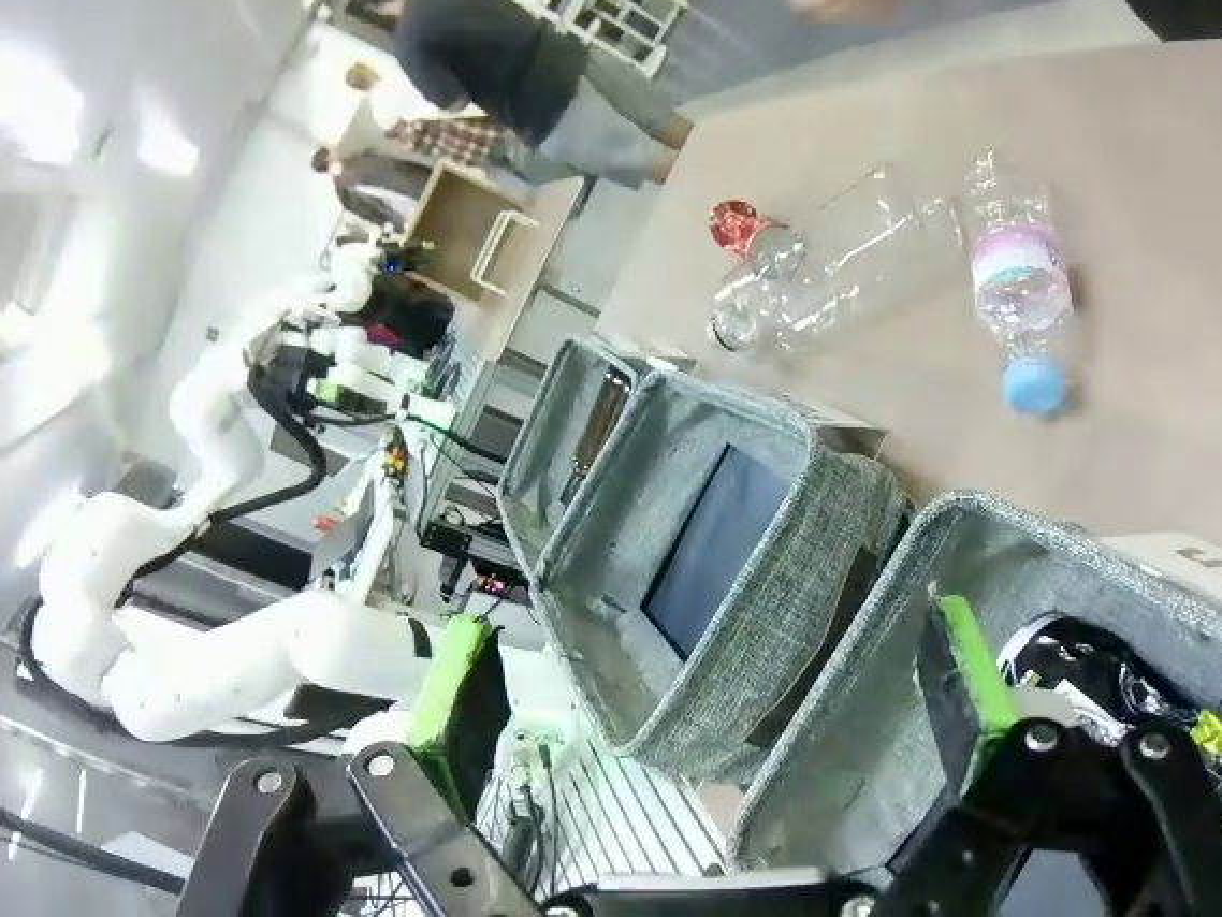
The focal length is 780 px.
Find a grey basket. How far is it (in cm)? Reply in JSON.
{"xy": [675, 714], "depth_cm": 40.0}
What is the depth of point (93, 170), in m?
2.797
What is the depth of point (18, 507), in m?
2.933
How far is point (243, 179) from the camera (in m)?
4.339
